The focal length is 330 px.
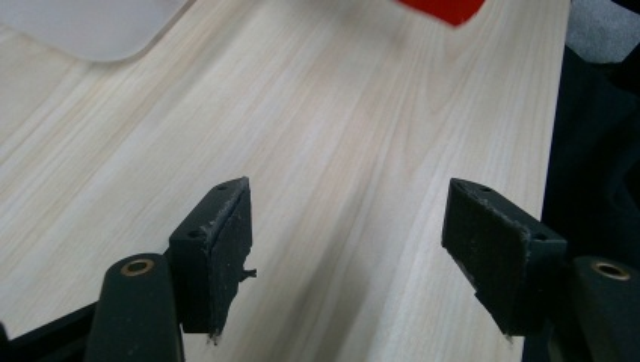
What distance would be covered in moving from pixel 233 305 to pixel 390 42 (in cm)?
16.3

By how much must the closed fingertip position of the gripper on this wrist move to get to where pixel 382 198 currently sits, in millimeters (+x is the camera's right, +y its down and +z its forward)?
(20, 1, 41)

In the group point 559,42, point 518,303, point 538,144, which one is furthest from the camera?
point 559,42

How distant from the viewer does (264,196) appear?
5.69 inches

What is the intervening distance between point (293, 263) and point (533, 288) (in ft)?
0.29

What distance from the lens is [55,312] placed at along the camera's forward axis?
0.12 meters

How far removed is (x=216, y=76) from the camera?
0.16m

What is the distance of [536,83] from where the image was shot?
20.2 cm

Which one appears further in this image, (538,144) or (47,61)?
(538,144)

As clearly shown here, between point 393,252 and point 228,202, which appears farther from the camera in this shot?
point 393,252

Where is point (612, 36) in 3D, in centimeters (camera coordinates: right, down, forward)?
(126.7, -62.7, 141.5)

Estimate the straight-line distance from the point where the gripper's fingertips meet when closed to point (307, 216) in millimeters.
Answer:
36

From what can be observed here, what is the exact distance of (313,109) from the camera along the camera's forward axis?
0.543ft

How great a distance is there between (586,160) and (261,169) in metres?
0.27

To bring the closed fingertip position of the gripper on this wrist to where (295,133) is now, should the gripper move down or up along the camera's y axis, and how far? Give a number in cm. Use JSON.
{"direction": "up", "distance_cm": 3.1}

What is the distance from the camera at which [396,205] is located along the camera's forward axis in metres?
0.15

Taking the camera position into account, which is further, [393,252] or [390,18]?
[390,18]

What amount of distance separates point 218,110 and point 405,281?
0.380 ft

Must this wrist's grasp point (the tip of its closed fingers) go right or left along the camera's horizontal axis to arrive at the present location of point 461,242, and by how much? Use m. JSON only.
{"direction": "right", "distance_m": 0.029}

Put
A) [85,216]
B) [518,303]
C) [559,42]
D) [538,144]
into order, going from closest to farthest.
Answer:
[518,303], [85,216], [538,144], [559,42]

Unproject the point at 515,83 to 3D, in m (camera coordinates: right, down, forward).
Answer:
(0.119, -0.060, 0.199)

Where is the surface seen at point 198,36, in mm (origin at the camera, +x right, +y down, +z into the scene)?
(-63, -75, 170)

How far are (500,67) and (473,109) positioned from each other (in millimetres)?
43

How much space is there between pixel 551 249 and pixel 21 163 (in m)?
0.18

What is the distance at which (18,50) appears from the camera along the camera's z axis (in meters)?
0.15

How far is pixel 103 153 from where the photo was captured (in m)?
0.14

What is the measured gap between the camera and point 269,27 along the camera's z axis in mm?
180
